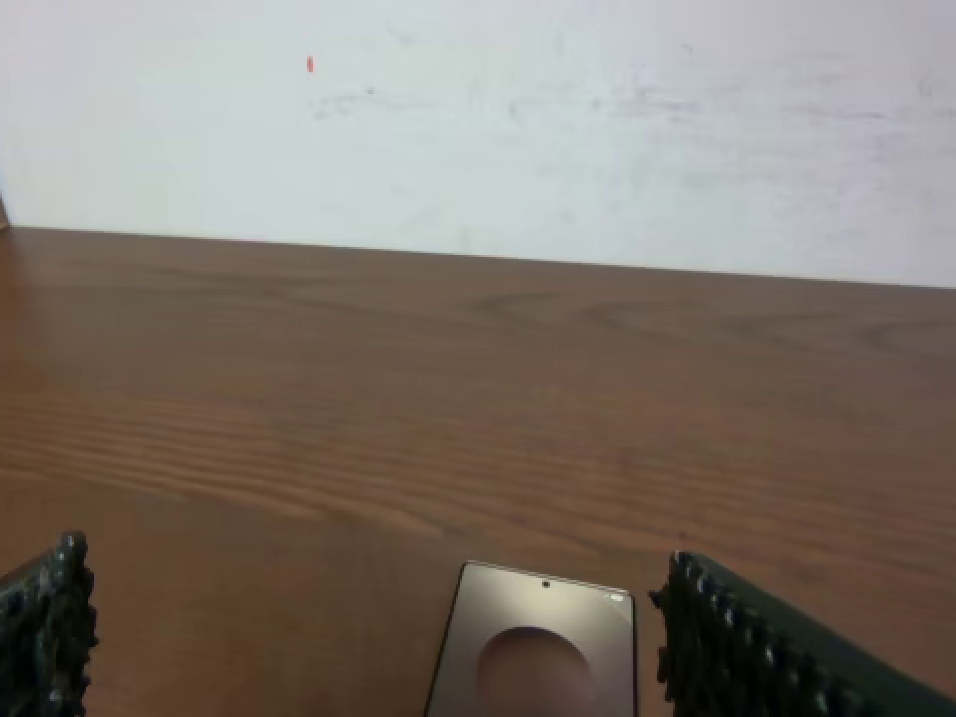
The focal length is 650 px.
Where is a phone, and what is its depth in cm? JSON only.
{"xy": [538, 654], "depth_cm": 26.0}
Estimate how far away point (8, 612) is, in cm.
7.5
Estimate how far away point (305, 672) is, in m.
0.260
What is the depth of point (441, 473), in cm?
36.0
